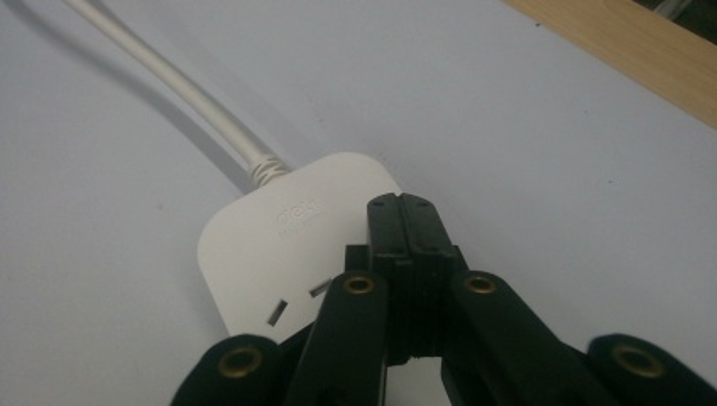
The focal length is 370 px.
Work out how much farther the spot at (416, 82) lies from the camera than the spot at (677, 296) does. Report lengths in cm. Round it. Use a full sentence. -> The depth of the spot at (416, 82) minus the depth of the spot at (677, 296) comes out to 4 centimetres.
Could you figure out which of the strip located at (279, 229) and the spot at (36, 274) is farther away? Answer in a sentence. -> Depth comparison of the strip located at (279, 229) and the spot at (36, 274): the farther is the spot at (36, 274).
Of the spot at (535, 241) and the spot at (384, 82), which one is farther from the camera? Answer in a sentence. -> Measured from the camera, the farther of the spot at (384, 82) and the spot at (535, 241) is the spot at (384, 82).
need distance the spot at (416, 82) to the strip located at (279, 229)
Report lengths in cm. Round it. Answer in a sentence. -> The 3D distance between the spot at (416, 82) and the strip located at (279, 229) comes to 11 centimetres.
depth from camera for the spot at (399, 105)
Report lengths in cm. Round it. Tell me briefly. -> The spot at (399, 105) sits 18 centimetres from the camera.
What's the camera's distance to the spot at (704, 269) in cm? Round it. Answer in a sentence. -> Seen from the camera, the spot at (704, 269) lies at a depth of 15 centimetres.
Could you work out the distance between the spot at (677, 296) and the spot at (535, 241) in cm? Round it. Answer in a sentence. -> The distance from the spot at (677, 296) to the spot at (535, 241) is 6 centimetres.
